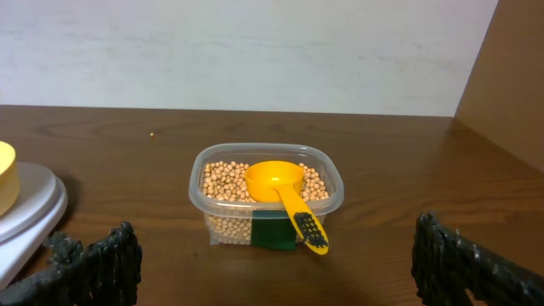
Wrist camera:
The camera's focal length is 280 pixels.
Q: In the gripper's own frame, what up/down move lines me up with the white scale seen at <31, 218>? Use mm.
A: Down: 102 millimeters
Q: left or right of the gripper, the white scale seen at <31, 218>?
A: Left
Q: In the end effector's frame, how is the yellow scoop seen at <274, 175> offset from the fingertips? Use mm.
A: Right: 5 millimeters, down: 83 millimeters, forward: 201 millimeters
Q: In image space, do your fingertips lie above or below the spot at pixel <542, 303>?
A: Above
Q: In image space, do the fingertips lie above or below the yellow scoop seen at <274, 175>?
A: Below
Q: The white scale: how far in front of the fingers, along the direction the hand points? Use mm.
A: Approximately 146 millimeters
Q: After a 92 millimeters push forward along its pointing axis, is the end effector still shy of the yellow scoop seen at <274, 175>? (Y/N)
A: Y
